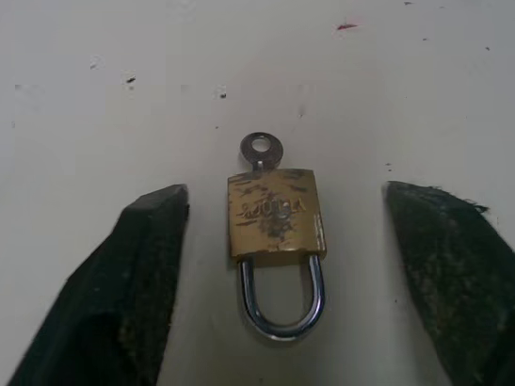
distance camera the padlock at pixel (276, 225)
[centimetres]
~9.0 centimetres
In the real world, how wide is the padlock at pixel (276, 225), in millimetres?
~23 millimetres
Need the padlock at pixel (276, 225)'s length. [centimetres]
~5.6 centimetres
